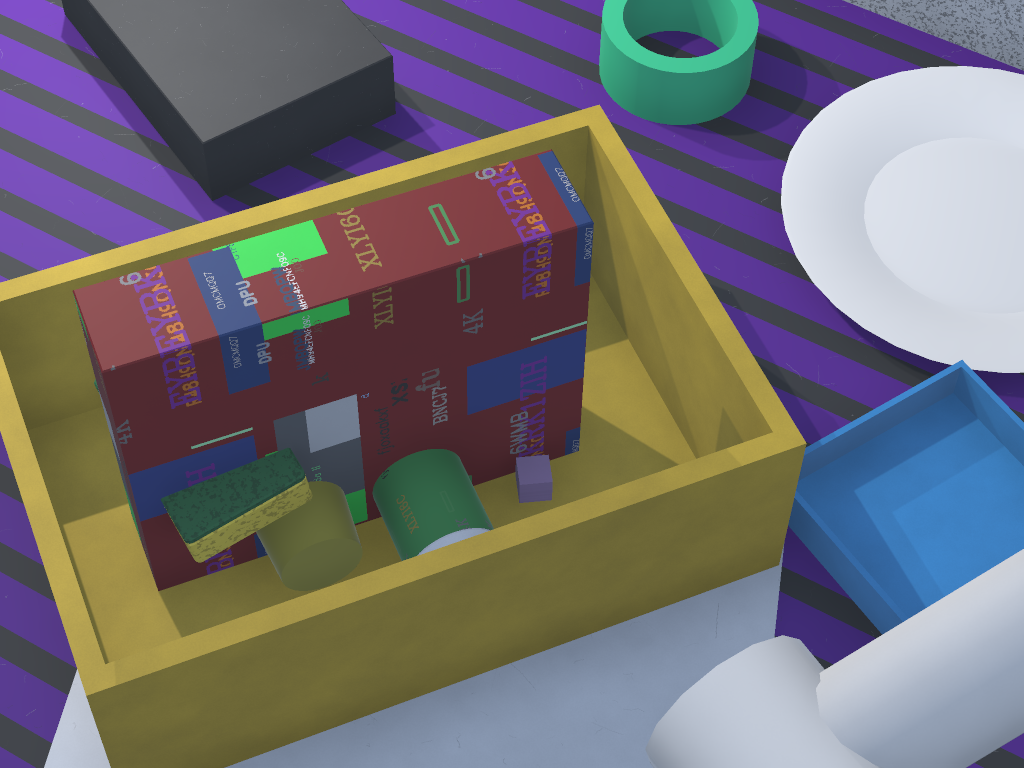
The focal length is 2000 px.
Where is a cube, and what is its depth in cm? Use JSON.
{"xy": [534, 478], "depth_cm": 113.0}
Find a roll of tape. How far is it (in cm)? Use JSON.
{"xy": [671, 78], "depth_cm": 129.2}
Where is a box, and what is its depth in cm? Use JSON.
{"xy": [350, 347], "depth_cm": 100.2}
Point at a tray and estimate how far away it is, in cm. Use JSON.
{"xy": [915, 495], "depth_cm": 115.0}
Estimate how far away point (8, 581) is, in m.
1.113
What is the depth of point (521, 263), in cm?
100.4
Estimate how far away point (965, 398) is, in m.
1.184
